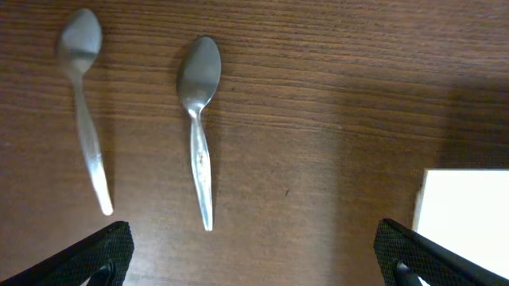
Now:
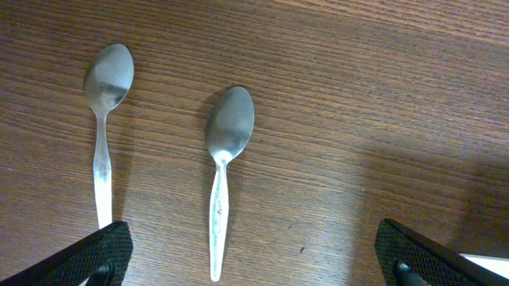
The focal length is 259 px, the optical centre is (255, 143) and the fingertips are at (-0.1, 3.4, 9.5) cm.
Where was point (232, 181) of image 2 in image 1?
[212, 132]
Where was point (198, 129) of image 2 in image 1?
[171, 85]
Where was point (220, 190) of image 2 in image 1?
[198, 141]
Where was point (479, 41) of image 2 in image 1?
out of view
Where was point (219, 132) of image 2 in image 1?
[189, 85]
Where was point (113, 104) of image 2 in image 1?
[85, 69]
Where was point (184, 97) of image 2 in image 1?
[153, 54]
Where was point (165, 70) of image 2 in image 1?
[131, 29]
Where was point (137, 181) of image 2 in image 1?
[122, 142]
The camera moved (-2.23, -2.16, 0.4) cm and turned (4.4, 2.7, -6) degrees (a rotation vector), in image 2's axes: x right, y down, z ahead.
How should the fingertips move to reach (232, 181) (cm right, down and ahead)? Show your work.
In image 1: (212, 132)
Lens distortion: small
Corrected for the turn = (212, 132) rotated by (-4.4, -2.7, 6) degrees = (200, 147)
Disparity in y = 147 − 181 = -34 px
Pixels from centre = 147 − 143 = 4 px
Depth = (focal length × move down − pixels from centre × move ahead) / disparity = (259 × (-2.16) − 4 × 0.4) / (-34) = (-559.44 − 1.6) / (-34) = -561.04 / (-34) = 16.5 cm
Right of the camera = (x − centre x) × depth / focal length = (232 − 255) × 16.5 / 259 = -1.5 cm
Down from the camera = (y − centre y) × depth / focal length = (181 − 143) × 16.5 / 259 = 2.4 cm
Offset = (right, down, depth) − fingertips = (-1.5, 2.4, 16.5) − (-0.1, 3.4, 9.5) = (-1.4, -1.0, 7.0) cm
Between the fingers? no
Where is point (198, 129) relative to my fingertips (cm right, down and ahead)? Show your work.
In image 1: (171, 85)
Lens distortion: small
Corrected for the turn = (171, 85) rotated by (-4.4, -2.7, 6) degrees = (164, 96)
Disparity in x = 164 − 198 = -34 px
Pixels from centre = 164 − 255 = -91 px
Depth = (focal length × move right − pixels from centre × move ahead) / disparity = (259 × (-2.23) − (-91) × 0.4) / (-34) = (-577.57 − (-36.4)) / (-34) = -541.17 / (-34) = 15.9 cm
Right of the camera = (x − centre x) × depth / focal length = (198 − 255) × 15.9 / 259 = -3.5 cm
Down from the camera = (y − centre y) × depth / focal length = (129 − 143) × 15.9 / 259 = -0.9 cm
Offset = (right, down, depth) − fingertips = (-3.5, -0.9, 15.9) − (-0.1, 3.4, 9.5) = (-3.4, -4.3, 6.4) cm
Between the fingers? no
